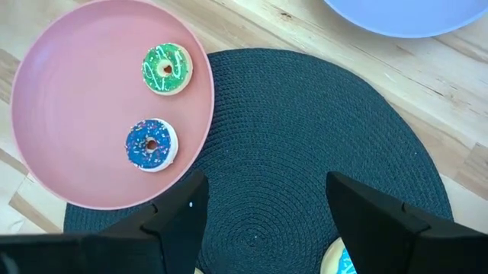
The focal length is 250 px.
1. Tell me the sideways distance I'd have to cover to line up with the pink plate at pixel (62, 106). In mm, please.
left by 198
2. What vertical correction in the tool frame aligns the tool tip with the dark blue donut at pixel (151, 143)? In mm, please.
down by 30
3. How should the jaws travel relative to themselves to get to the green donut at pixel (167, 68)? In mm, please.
left by 82 / up by 36 / forward by 143
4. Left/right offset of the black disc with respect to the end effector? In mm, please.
right by 50
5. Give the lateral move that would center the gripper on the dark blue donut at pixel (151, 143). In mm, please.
left by 98
